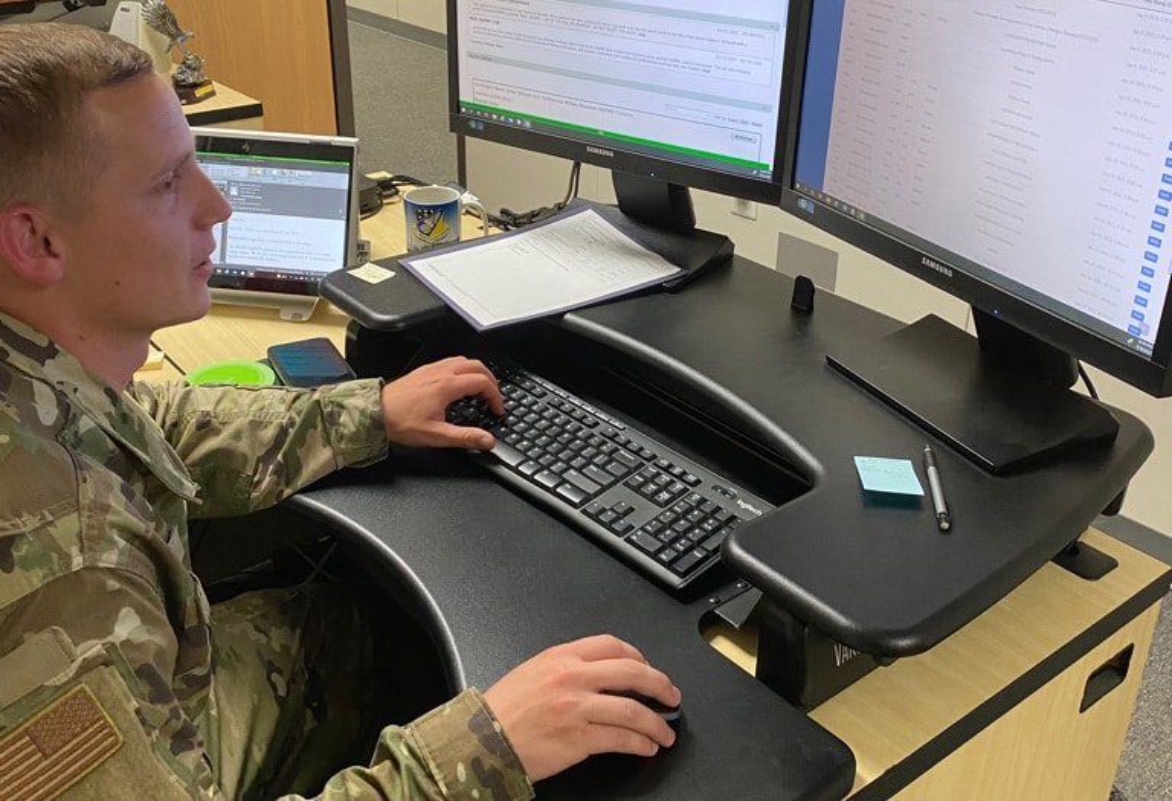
Along its longest axis, how long is the black desk riser platform?
=> 2.4 feet
what length is the monitor stand at (982, 392)
=> 0.9 feet
Which sits further from the lens, the black keyboard at (609, 478) or the printed document?
=> The printed document
Before I go further, how long is the printed document?
=> 0.9 feet
